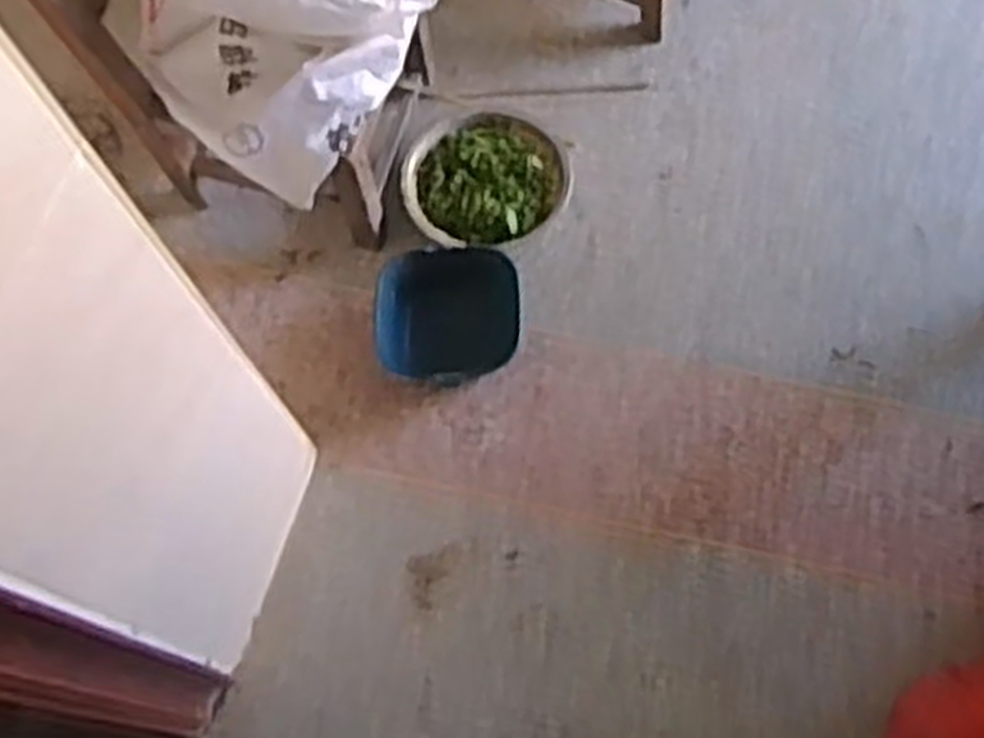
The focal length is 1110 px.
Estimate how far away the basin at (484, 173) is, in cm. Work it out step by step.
Endpoints: (399, 181), (571, 181)
Actual span: about 27.0 cm
Apparent span = 571 - 399 = 172 px
Depth = focal length * actual span / apparent span = 1110 * 27.0 / 172 = 174.2 cm
